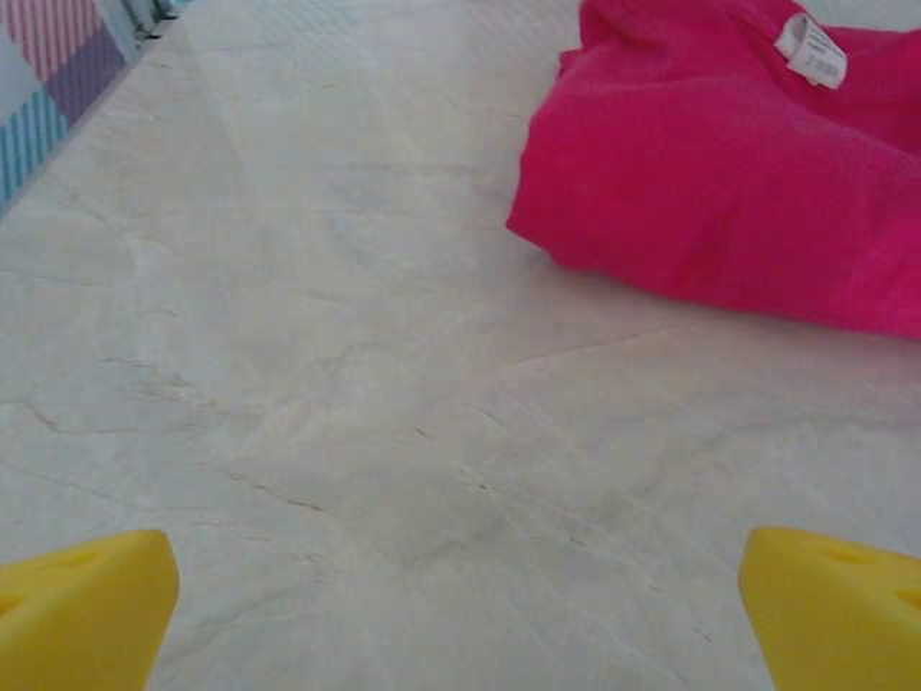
End to end, the small white tag @ column 816, row 58 spans about 3.2 cm.
Comparing the red cloth @ column 692, row 172 with the small white tag @ column 816, row 58, the nearer to the camera is the red cloth.
The small white tag @ column 816, row 58 is roughly 1.8 cm across.
